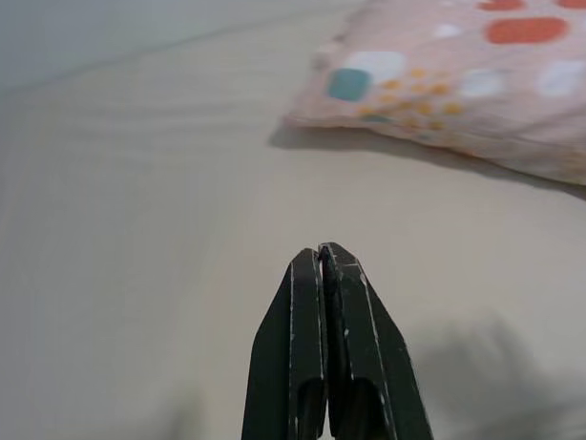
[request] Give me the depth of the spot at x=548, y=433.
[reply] About 0.319 m.
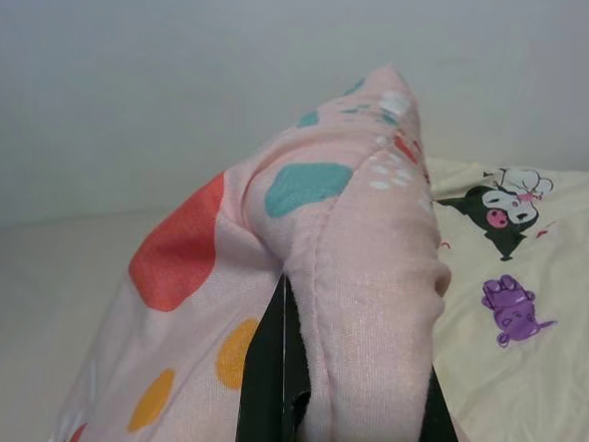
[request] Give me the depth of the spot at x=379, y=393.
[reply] About 0.062 m.
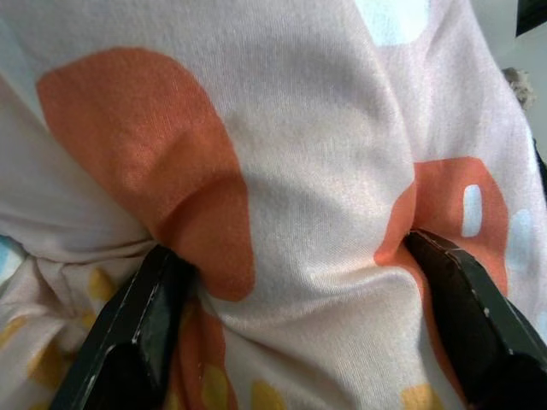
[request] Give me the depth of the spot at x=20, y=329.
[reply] About 0.085 m.
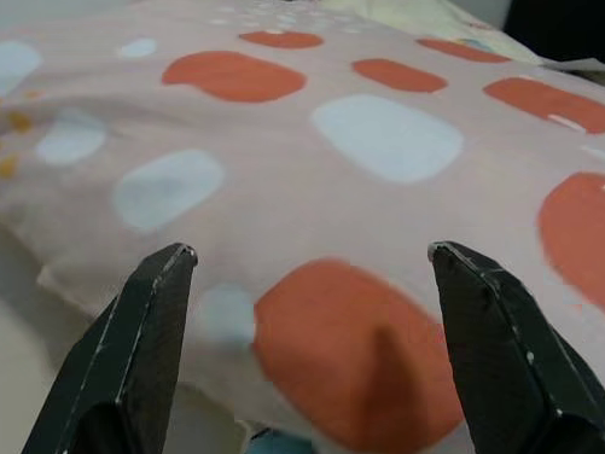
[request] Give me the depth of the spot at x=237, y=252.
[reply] About 0.153 m.
